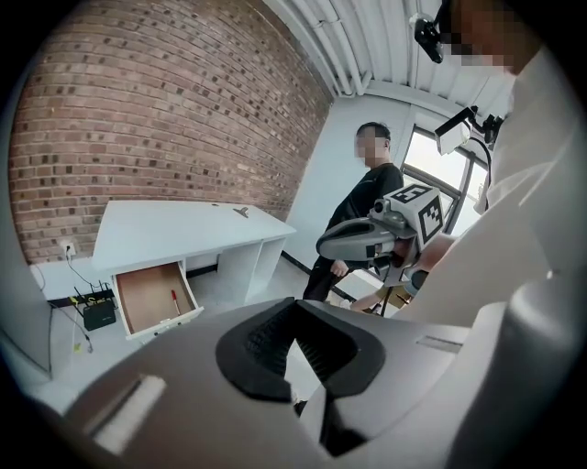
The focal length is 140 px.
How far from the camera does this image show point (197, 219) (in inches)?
28.01

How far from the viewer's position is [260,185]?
4.614ft

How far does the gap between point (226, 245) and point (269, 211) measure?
114.4 centimetres

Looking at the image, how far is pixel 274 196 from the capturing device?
166.1 cm

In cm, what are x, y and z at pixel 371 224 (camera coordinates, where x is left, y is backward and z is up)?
(-11.6, -19.0, 1.3)

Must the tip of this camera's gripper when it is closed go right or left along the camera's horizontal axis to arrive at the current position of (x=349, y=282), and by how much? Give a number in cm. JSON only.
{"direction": "right", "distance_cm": 73.8}

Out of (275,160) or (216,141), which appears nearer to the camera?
(216,141)

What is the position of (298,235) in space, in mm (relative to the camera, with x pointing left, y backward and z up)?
(-78, -2070, -32)

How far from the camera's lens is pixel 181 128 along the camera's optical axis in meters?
0.600

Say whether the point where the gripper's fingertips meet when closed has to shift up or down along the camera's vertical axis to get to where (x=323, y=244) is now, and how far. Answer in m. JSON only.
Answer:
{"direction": "up", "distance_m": 0.039}

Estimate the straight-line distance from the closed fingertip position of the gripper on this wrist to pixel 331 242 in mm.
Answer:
95

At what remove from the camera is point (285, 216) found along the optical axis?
6.811 feet

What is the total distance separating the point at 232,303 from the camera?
1094 millimetres

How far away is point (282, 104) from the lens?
1.060 metres

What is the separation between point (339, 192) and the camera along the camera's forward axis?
1714 mm

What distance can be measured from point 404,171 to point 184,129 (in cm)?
234.2

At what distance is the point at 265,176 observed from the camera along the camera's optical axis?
1391 millimetres

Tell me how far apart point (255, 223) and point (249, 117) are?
0.888 m

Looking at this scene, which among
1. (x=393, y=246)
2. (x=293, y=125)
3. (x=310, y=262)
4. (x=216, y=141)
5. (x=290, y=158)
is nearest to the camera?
(x=393, y=246)

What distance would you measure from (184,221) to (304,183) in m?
1.647

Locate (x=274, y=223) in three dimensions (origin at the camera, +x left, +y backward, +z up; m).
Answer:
(0.158, -1.162, 0.083)

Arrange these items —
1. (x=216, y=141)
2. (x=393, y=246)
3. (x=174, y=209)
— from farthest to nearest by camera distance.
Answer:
(x=216, y=141) > (x=174, y=209) > (x=393, y=246)

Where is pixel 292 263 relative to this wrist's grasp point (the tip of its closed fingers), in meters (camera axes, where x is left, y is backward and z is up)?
(0.027, -2.016, -0.410)

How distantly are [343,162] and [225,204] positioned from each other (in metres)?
1.517

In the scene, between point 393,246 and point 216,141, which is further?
point 216,141

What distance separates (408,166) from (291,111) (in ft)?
5.353
